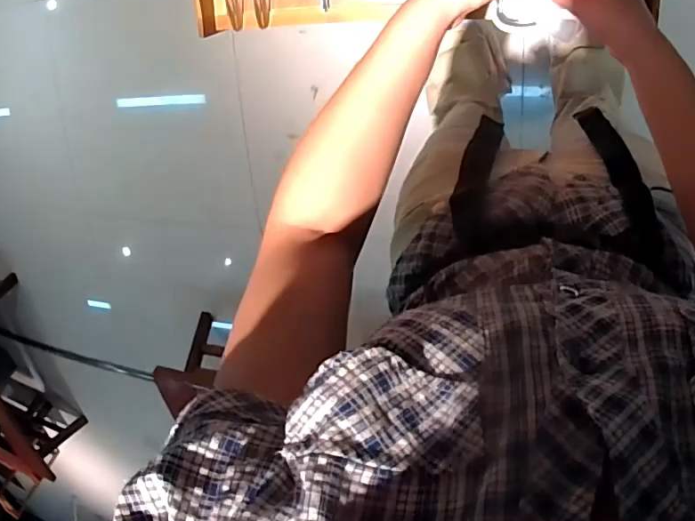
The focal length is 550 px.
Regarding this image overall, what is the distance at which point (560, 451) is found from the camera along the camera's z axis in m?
0.196

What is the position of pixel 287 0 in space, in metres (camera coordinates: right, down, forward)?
(-0.103, -0.364, 0.726)

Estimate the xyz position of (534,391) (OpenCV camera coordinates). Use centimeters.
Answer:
(7.6, 5.8, 22.1)

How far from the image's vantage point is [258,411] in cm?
25.0

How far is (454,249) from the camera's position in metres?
0.451

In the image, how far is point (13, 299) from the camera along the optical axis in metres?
2.535

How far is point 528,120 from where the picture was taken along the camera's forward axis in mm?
1318

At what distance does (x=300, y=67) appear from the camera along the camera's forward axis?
1434 millimetres

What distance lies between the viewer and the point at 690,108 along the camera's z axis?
351 mm

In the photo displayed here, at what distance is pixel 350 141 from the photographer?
0.389 meters

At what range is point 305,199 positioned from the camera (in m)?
0.387
